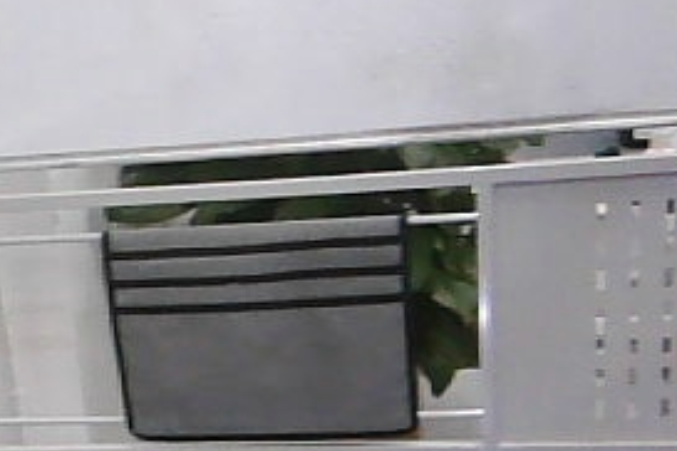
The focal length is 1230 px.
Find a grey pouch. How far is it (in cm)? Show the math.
Position in the image: (254, 328)
Edges: (116, 338), (405, 324)
Size in pixels = √((405 - 116)² + (338 - 324)²) = 289 px
Physical size ≈ 39.1 cm
Distance = focal length · physical size / size in pixels = 1230 · 39.1 / 289 = 166.4 cm
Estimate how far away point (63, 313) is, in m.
2.07
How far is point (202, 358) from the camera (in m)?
1.64
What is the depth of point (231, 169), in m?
1.65
